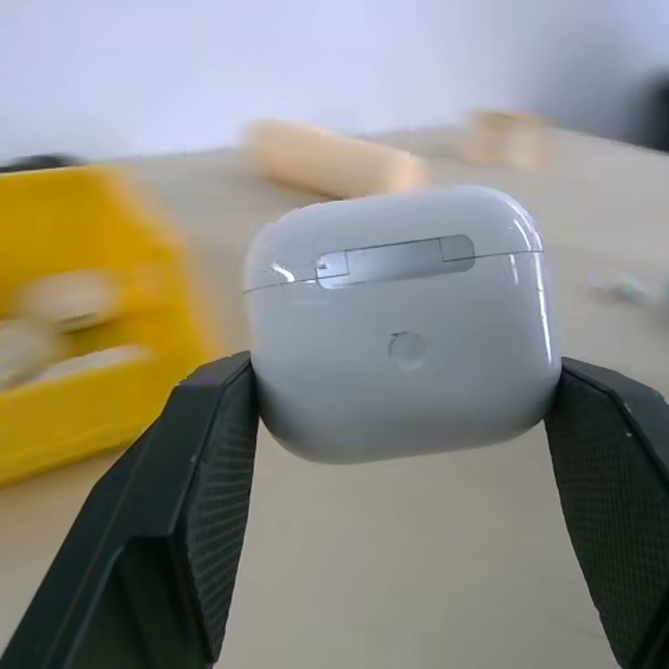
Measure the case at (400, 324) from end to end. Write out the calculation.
Real span ≈ 4.9 cm
Endpoints: (253, 344), (547, 305)
Span in pixels = √((547 − 253)² + (344 − 305)²) = 297 px
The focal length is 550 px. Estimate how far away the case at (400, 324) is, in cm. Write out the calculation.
Distance = focal length × real span / span in pixels = 550 × 4.9 / 297 = 9.1 cm
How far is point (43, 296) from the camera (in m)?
0.296
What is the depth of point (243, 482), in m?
0.085
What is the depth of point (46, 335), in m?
0.273
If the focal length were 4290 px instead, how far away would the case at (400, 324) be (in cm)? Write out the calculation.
Distance = focal length × real span / span in pixels = 4290 × 4.9 / 297 = 70.8 cm
